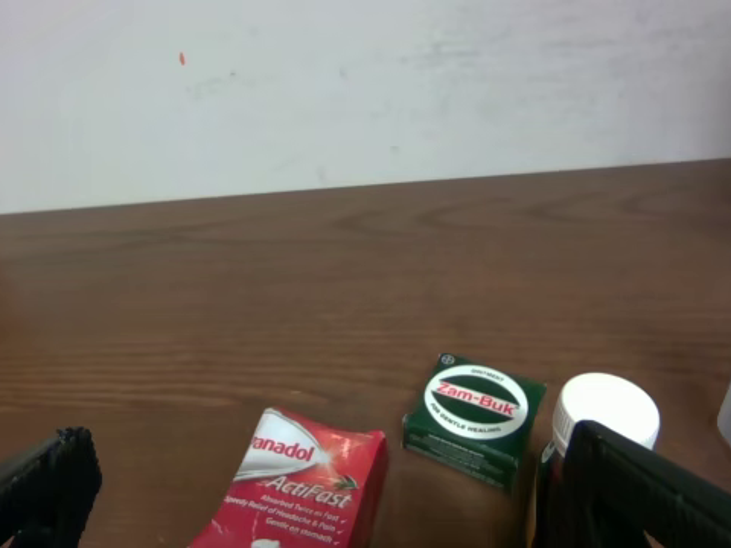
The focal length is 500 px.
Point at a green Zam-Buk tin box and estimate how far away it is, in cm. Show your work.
Pixel: (475, 419)
Edges: (421, 394), (528, 439)
Size in the image = sqrt((528 - 421)**2 + (439 - 394)**2) = 116 px
Actual size ~ 6.0 cm
Distance = focal length * actual size / size in the image = 500 * 6.0 / 116 = 25.9 cm
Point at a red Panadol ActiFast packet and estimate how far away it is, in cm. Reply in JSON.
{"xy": [302, 487], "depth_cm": 23.2}
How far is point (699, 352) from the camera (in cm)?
32.1
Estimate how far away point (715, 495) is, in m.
0.064
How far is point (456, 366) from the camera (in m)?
0.303
